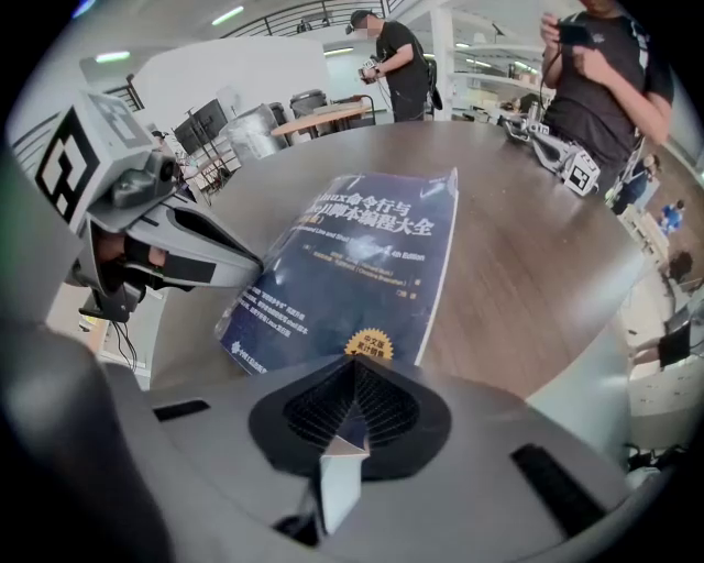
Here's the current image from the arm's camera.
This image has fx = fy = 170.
camera to the spot at pixel column 256, row 247 distance pls
Options: 0.385 meters | 0.241 meters
0.241 meters
the spot at pixel column 377, row 219 vs the spot at pixel column 278, row 140, which is further away
Options: the spot at pixel column 377, row 219 | the spot at pixel column 278, row 140
the spot at pixel column 278, row 140
What is the true 3D distance from the spot at pixel column 480, row 307 to the spot at pixel column 448, row 269?
Options: 0.050 meters | 0.099 meters
0.050 meters
Looking at this photo, would you say the spot at pixel column 337, row 322 is nearer to the camera than the spot at pixel column 332, row 156?
Options: No | Yes
Yes
Estimate the distance that separates the spot at pixel column 256, row 247 and the spot at pixel column 332, row 156.
Options: 0.315 meters | 0.088 meters | 0.166 meters | 0.595 meters
0.315 meters
is the camera less than 0.08 meters away from the spot at pixel column 480, row 307
Options: No | Yes
No
Distance between the spot at pixel column 337, row 322 and the spot at pixel column 278, row 140 please
Options: 2.841 meters | 1.436 meters
2.841 meters
